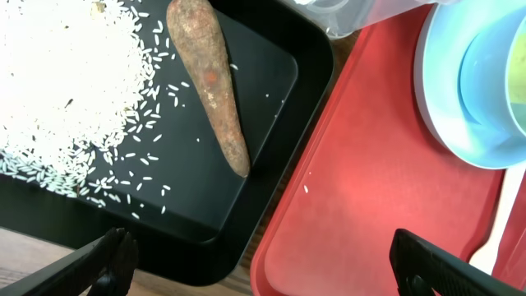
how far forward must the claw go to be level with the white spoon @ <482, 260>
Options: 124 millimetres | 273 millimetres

124 millimetres

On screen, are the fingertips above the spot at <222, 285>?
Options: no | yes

yes

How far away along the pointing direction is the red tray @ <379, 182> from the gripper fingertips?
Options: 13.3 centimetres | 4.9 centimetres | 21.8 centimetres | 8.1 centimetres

13.3 centimetres

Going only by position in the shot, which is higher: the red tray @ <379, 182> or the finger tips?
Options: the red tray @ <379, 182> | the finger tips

the red tray @ <379, 182>

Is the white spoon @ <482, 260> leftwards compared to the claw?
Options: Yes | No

No

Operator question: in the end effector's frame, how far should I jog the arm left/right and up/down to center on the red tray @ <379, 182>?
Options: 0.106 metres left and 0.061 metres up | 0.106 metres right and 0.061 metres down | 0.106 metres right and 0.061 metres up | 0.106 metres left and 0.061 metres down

0.106 metres right and 0.061 metres down

